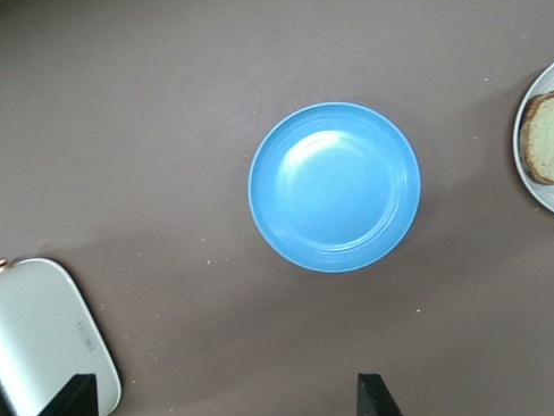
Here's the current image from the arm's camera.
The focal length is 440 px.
Which way the toaster moves to reach the blue plate at pixel [335, 172], left or right in the image: right.
The vertical direction in the image that takes the gripper toward the blue plate at pixel [335, 172] is up.
Along the image's vertical axis, the toaster is displaced from the blue plate at pixel [335, 172] in this direction: down.
